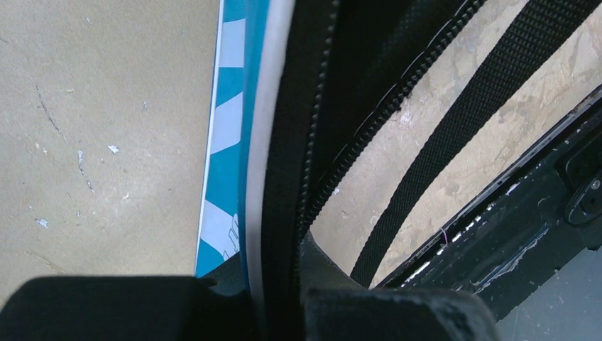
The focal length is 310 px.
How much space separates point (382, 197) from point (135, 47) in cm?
21.3

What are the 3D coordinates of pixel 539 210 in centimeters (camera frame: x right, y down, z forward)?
(22.6, 3.6, 29.0)

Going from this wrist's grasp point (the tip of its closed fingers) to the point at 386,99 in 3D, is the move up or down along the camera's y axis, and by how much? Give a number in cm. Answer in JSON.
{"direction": "up", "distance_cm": 4.3}

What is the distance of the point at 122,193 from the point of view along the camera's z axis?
0.215m

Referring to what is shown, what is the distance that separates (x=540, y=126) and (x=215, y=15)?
0.958ft

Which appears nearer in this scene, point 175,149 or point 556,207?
point 175,149

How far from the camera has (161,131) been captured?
0.211m

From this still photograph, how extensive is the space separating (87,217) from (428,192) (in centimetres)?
26.7

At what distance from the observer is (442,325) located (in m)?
0.031

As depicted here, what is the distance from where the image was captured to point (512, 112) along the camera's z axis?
0.875 ft

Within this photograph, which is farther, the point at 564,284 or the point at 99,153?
the point at 564,284

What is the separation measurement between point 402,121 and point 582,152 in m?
0.185

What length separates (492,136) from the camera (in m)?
0.268

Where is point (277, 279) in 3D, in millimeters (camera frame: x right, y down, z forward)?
(-6, 22, 64)

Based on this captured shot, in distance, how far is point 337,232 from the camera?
0.257 m

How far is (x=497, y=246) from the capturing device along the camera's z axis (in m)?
0.289

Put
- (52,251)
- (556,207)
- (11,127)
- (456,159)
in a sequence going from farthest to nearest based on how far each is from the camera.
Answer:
(556,207) > (456,159) > (52,251) > (11,127)

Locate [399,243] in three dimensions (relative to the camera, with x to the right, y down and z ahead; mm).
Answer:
(84, 62, 272)

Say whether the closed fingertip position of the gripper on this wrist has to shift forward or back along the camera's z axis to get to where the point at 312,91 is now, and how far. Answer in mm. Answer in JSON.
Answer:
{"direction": "back", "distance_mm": 96}

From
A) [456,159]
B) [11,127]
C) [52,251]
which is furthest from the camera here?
[456,159]

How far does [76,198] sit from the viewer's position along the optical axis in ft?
0.688

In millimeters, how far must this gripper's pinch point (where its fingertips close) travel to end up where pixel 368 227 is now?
131

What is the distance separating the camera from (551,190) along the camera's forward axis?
289 mm

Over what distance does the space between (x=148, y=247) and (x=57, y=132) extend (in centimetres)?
9.8

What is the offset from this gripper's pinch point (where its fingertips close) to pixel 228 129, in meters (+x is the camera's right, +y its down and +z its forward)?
(-0.046, -0.056, 0.065)
